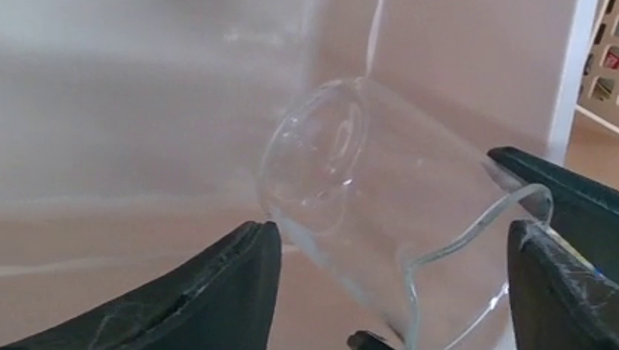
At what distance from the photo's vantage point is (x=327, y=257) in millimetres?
243

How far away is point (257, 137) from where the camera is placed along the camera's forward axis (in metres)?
0.31

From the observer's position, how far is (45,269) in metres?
0.26

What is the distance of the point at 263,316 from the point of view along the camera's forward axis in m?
0.14

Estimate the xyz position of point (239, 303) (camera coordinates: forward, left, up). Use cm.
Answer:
(12.0, 1.2, -2.3)

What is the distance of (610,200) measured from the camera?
154mm

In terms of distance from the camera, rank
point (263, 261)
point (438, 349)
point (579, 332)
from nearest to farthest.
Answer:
point (579, 332) < point (263, 261) < point (438, 349)

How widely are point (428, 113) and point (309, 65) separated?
81mm

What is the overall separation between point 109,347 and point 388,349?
3.61 inches

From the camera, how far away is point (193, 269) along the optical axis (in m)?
0.11

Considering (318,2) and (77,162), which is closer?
(77,162)

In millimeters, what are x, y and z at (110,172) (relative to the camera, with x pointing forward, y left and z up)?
(285, 81, 2)

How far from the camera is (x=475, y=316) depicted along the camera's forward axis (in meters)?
0.18

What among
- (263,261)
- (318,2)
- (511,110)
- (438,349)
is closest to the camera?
(263,261)

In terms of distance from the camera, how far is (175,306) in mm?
97

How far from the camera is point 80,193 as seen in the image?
11.14 inches

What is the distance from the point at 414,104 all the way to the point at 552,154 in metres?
0.07

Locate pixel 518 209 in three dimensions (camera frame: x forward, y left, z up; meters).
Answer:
(0.174, -0.059, -0.010)

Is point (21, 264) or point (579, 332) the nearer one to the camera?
point (579, 332)

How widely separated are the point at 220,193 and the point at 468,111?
0.13 meters

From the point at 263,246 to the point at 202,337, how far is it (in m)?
0.04

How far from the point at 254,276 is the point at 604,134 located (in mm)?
286
